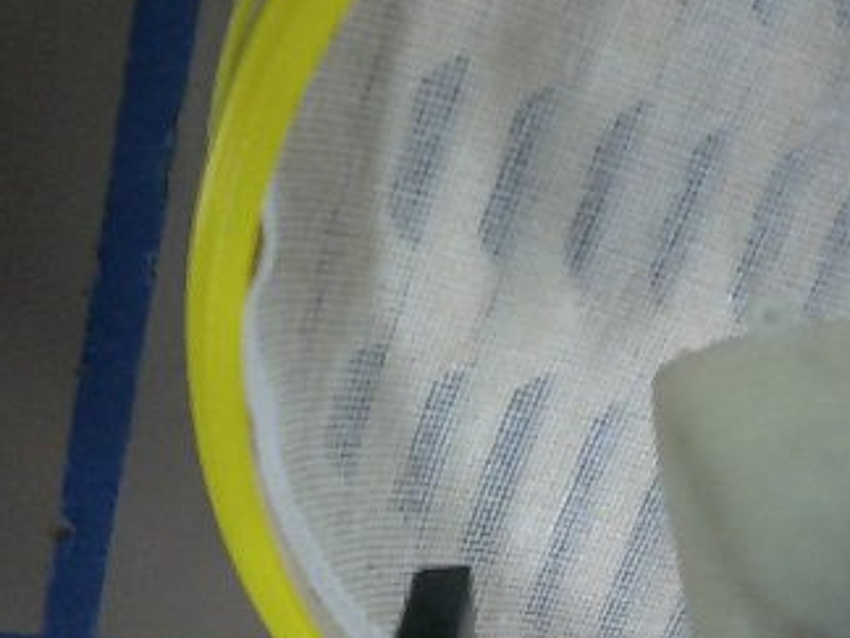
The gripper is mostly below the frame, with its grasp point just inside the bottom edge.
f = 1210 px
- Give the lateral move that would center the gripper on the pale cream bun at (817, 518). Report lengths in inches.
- Approximately 0.6in to the right.
